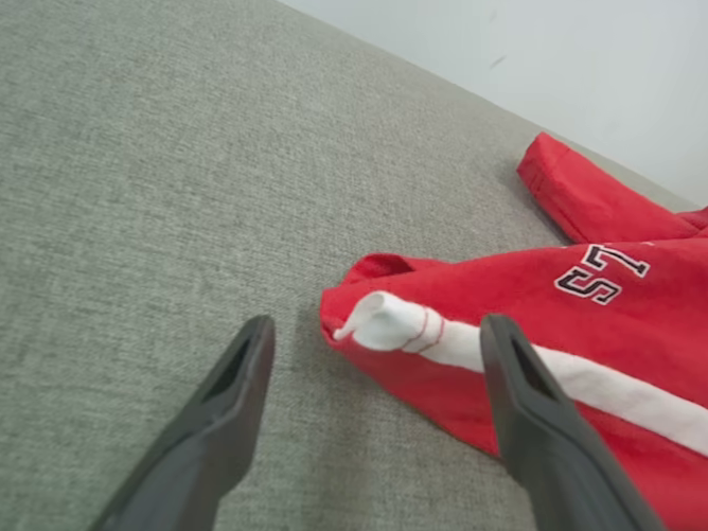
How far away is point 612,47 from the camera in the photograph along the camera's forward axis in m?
0.567

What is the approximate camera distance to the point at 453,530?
13.1 cm

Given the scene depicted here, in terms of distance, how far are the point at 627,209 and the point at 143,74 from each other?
8.30 inches

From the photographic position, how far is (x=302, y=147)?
0.669ft

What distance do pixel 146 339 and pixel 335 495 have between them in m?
0.058

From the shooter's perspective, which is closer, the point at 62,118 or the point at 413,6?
the point at 62,118

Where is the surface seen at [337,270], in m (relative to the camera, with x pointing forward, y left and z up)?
(0.168, 0.006, -0.002)

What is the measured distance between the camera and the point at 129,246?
13.9 centimetres

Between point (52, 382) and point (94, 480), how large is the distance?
23mm

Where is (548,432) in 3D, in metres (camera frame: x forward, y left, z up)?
(0.075, -0.028, -0.025)

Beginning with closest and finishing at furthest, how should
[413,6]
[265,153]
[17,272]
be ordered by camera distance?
[17,272]
[265,153]
[413,6]

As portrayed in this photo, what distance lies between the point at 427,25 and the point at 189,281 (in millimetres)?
479

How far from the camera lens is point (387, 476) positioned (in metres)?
0.131

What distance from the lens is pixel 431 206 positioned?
0.725 feet

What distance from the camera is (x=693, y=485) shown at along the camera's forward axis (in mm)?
155

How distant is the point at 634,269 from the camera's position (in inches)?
6.73

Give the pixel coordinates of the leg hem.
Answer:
[382, 321]

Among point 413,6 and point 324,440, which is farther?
point 413,6
